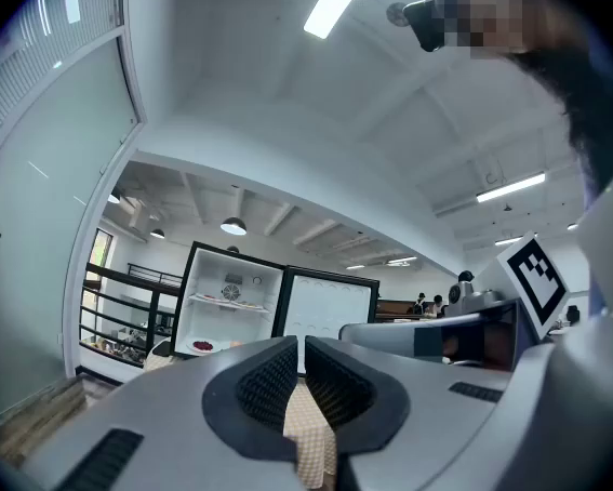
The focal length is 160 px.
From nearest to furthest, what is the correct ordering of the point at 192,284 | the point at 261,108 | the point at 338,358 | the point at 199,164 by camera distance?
1. the point at 338,358
2. the point at 192,284
3. the point at 199,164
4. the point at 261,108

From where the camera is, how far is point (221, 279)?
30.34 inches

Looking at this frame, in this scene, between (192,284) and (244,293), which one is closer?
(192,284)

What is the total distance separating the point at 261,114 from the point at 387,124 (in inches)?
72.16

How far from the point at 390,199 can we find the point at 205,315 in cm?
296.4

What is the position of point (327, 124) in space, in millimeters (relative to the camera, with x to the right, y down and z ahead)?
(337, -1921, 2277)

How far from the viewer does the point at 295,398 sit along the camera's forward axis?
41.9 centimetres

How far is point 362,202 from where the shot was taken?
2266mm

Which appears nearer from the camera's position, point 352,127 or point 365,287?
point 365,287

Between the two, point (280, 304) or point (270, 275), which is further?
point (270, 275)

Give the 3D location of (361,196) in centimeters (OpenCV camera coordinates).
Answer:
(80.4, -72.2, 228.6)

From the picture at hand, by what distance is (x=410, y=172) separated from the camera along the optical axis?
8.931 feet

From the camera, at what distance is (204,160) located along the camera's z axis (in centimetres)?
138.8

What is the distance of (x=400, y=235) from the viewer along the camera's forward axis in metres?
2.55

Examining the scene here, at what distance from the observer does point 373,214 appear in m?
2.32

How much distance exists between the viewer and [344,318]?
2.083 feet

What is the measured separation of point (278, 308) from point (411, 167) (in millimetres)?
3341

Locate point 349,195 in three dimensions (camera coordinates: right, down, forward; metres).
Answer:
(0.595, -0.695, 2.175)

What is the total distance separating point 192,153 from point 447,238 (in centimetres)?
530.1

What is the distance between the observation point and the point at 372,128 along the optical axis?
215.3 cm

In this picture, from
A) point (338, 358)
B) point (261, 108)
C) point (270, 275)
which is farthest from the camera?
point (261, 108)

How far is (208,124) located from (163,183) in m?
3.00

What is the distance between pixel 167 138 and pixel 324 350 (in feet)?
7.25
